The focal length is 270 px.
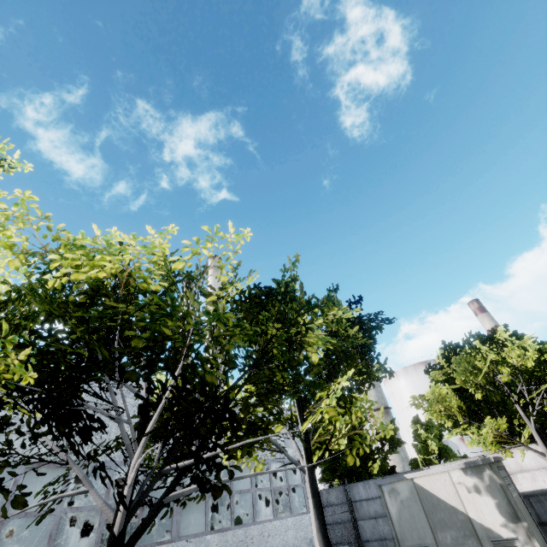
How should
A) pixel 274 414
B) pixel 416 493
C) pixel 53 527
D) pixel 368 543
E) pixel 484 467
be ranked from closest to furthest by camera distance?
pixel 274 414 → pixel 53 527 → pixel 484 467 → pixel 416 493 → pixel 368 543

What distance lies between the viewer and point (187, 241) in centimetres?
452

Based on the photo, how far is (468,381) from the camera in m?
11.5

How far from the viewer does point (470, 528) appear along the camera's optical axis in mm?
11125

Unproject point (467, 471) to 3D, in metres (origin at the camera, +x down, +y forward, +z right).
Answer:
(8.57, 11.85, 8.43)

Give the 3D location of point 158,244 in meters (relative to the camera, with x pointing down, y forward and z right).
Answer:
(-0.41, 3.88, -1.63)

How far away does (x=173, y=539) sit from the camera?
9859mm

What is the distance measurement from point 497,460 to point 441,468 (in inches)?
90.9

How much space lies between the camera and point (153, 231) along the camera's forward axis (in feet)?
15.3

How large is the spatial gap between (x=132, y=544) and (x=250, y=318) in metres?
4.06

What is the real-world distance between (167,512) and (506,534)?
12952mm

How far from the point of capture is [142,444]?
445 cm

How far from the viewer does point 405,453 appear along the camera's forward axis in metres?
55.8

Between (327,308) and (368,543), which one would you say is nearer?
(327,308)

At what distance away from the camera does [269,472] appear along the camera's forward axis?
5398mm

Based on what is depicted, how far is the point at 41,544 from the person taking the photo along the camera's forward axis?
47.2 feet

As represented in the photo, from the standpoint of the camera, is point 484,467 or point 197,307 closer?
point 197,307

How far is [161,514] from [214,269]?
26.6 meters

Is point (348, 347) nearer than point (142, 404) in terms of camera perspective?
No

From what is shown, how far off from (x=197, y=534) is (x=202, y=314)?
1150 centimetres

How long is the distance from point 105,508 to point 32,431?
2017 mm

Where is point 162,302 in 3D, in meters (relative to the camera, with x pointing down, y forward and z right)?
(0.45, 4.14, -1.68)

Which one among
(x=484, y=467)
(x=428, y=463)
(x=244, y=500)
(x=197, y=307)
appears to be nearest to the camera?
(x=197, y=307)
